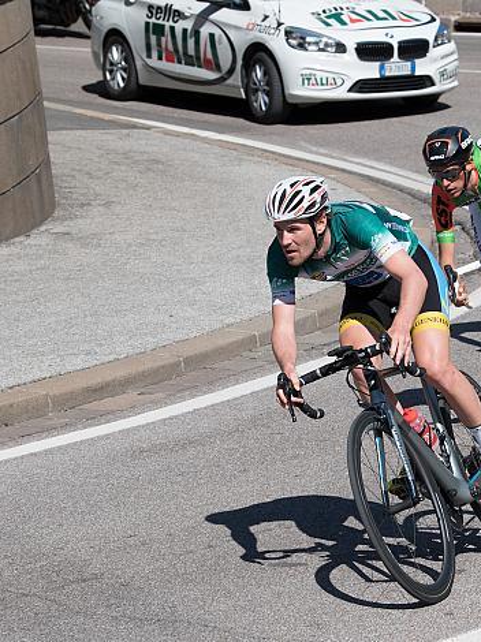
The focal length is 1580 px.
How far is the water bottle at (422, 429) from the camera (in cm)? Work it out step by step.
Opposite edges: (404, 408), (438, 446)
Actual size ≈ 22.1 cm
Apparent size = √((438 − 404)² + (446 − 408)²) = 51 px
Distance = focal length × actual size / apparent size = 1580 × 22.1 / 51 = 684.7 cm
